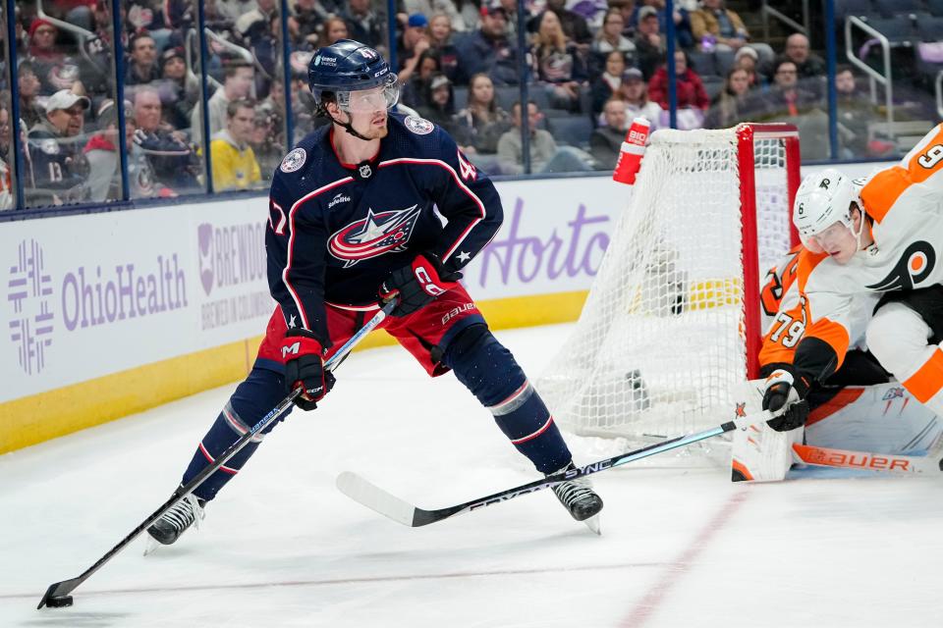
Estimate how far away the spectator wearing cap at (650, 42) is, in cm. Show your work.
Edge pixels: (646, 5), (649, 78)
True size ≈ 38.4 cm
Size in pixels = √((649 − 646)² + (78 − 5)²) = 73 px
Focal length ≈ 2860 px
Distance from the camera = focal length × true size / size in pixels = 2860 × 38.4 / 73 = 1504.4 cm
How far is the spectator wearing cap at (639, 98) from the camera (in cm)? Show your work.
Edge pixels: (625, 69), (657, 129)
True size ≈ 35.5 cm
Size in pixels = √((657 − 625)² + (129 − 69)²) = 68 px
Distance from the camera = focal length × true size / size in pixels = 2860 × 35.5 / 68 = 1493.1 cm
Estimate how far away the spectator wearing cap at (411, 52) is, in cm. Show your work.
Edge pixels: (415, 12), (406, 82)
True size ≈ 35.3 cm
Size in pixels = √((415 − 406)² + (82 − 12)²) = 71 px
Distance from the camera = focal length × true size / size in pixels = 2860 × 35.3 / 71 = 1421.9 cm
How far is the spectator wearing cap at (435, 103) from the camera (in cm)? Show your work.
Edge pixels: (440, 74), (440, 125)
True size ≈ 25.9 cm
Size in pixels = 125 − 74 = 51 px
Distance from the camera = focal length × true size / size in pixels = 2860 × 25.9 / 51 = 1452.4 cm
